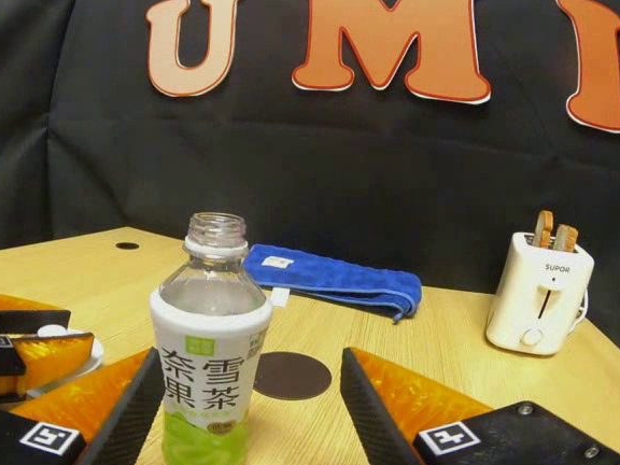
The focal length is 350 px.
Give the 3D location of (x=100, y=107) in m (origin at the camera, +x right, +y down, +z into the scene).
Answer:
(-0.543, -0.374, 0.732)

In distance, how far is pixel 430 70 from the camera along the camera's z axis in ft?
1.56

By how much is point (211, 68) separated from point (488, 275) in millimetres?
698

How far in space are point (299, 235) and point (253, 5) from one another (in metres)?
0.53

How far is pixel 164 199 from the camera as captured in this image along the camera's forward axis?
72.5cm

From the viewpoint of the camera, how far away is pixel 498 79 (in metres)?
0.44

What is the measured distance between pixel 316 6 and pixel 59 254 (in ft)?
2.37

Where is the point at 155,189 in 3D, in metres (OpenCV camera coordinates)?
(-0.351, -0.108, 0.728)

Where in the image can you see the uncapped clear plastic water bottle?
(209,348)

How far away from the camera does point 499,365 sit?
358 mm

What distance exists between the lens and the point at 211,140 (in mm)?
646

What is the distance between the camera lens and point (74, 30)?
2.346 feet

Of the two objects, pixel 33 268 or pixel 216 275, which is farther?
pixel 33 268

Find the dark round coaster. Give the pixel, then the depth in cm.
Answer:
(292, 375), 32.9 cm

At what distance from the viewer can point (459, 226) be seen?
549mm

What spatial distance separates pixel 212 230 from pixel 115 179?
2.539 feet

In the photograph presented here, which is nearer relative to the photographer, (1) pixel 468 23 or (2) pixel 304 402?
(2) pixel 304 402

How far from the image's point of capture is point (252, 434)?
23.5 centimetres
